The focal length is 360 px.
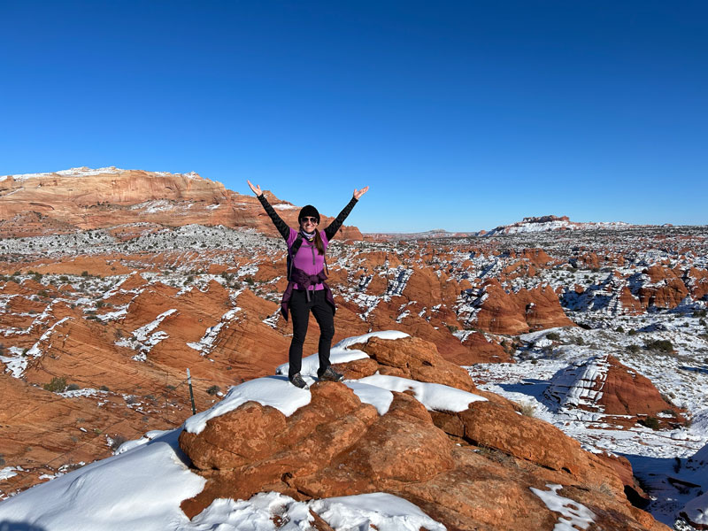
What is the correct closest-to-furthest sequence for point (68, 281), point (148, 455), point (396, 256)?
point (148, 455)
point (68, 281)
point (396, 256)

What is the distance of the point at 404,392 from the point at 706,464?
9651mm

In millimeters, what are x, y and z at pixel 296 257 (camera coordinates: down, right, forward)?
(-105, -721, 4500)

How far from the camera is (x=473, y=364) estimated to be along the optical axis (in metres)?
21.8

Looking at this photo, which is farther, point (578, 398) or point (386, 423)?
point (578, 398)

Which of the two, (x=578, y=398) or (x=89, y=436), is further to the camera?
(x=578, y=398)

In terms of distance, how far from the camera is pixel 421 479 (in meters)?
4.05

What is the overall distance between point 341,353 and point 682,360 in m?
24.0

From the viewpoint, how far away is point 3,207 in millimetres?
65188

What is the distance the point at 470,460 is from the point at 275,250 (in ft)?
181

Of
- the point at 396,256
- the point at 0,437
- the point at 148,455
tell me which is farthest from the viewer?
the point at 396,256

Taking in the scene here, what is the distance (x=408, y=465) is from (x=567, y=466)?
2.90 m

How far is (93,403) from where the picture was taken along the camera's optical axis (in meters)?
9.18

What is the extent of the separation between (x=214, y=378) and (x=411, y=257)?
43690 mm

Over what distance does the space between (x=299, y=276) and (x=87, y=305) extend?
16.4 metres

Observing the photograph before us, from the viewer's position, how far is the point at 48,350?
10898mm

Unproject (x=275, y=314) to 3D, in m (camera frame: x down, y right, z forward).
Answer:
(2.88, -4.59, 21.17)

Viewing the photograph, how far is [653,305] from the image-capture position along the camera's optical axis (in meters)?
31.2

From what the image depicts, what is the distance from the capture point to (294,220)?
249ft

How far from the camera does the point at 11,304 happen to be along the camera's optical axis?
550 inches

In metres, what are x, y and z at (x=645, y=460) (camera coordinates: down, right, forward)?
(5.62, 8.40, 10.42)

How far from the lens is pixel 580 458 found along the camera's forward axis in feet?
18.6
